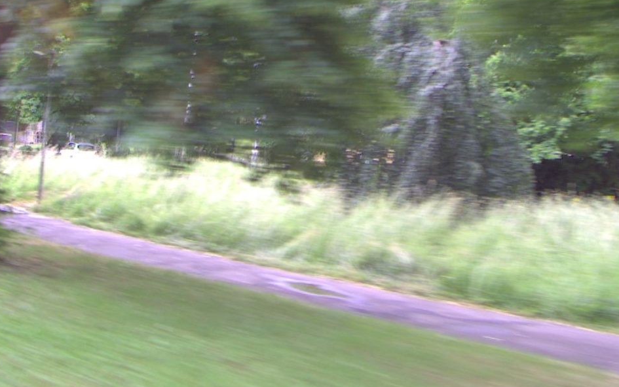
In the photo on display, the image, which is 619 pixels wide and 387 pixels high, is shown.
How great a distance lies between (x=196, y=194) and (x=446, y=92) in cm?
665

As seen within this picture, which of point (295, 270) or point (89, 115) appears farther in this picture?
point (295, 270)

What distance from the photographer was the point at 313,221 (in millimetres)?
13435

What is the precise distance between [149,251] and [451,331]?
607cm

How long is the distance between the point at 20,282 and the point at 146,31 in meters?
2.87

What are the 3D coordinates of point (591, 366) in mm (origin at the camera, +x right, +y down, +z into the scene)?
(2788, 1662, 6707)

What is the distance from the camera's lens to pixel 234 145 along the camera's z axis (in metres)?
6.16

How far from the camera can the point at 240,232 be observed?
1320 centimetres

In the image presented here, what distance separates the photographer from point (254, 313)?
6453 millimetres

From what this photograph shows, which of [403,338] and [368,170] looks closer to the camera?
[403,338]

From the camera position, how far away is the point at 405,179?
56.4 ft

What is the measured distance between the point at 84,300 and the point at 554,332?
246 inches

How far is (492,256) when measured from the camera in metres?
12.2

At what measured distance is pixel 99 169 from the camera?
20.5 meters

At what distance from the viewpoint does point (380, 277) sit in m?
11.4

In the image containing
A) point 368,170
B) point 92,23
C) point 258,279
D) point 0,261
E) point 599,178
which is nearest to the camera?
point 92,23

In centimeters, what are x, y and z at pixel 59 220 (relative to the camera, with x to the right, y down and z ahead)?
(-614, 62, 1536)

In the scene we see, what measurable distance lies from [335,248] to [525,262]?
3337 millimetres

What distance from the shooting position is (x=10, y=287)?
5969 millimetres

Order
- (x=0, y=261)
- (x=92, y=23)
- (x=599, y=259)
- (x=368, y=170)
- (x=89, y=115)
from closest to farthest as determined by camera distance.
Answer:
(x=92, y=23) → (x=89, y=115) → (x=0, y=261) → (x=599, y=259) → (x=368, y=170)

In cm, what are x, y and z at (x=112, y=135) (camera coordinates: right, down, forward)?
(-183, -52, 586)

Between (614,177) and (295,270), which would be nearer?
(295,270)

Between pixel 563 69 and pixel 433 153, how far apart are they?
1226 centimetres
